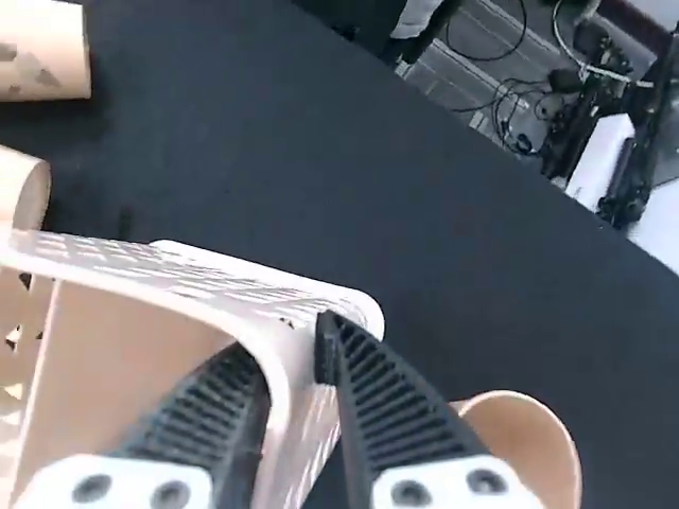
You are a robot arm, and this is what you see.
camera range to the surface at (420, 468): 3.1 inches
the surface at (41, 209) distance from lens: 11.0 inches
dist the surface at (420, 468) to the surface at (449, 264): 10.6 inches
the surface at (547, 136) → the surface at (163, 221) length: 39.5 inches
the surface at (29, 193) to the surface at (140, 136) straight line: 3.1 inches
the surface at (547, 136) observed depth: 42.6 inches
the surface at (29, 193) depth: 10.2 inches
